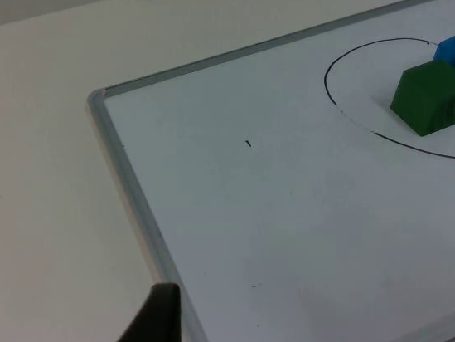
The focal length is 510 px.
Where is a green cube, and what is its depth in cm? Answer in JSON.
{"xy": [424, 98], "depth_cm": 49.1}
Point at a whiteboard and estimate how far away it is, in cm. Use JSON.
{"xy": [293, 205], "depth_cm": 46.9}
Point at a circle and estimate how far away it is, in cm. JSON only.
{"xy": [361, 79], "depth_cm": 58.1}
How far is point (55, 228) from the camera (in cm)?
46.6
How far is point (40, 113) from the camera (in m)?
0.573
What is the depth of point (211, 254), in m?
0.438
